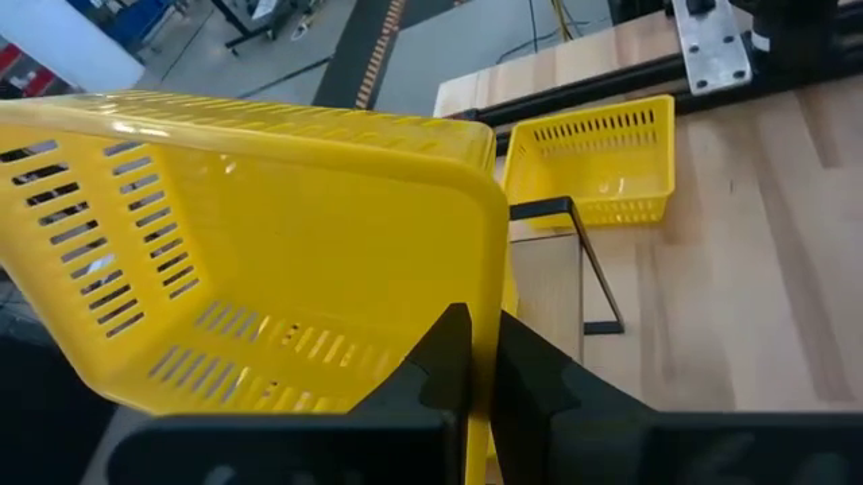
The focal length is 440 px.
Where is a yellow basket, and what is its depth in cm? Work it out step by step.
Location: (591, 155)
Edges: (588, 109), (588, 224)
Span in pixels = 224 − 109 = 115 px
Real span ≈ 12.8 cm
Depth = focal length × real span / span in pixels = 440 × 12.8 / 115 = 49.0 cm
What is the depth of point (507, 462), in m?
0.078
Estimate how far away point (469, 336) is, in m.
0.086
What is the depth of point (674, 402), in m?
0.343
